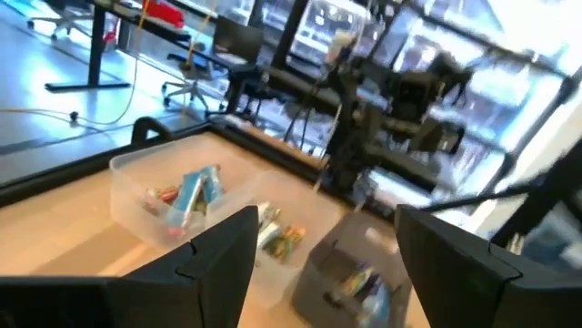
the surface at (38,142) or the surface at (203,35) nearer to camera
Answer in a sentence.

Of the surface at (203,35) and the surface at (38,142), the one nearer the lens is the surface at (38,142).

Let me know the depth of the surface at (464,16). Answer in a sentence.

The camera is separated from the surface at (464,16) by 9.5 ft.

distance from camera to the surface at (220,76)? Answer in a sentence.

Seen from the camera, the surface at (220,76) lies at a depth of 9.1 ft.

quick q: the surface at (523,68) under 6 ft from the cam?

No.

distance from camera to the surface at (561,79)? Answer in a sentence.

The surface at (561,79) sits 9.1 ft from the camera.

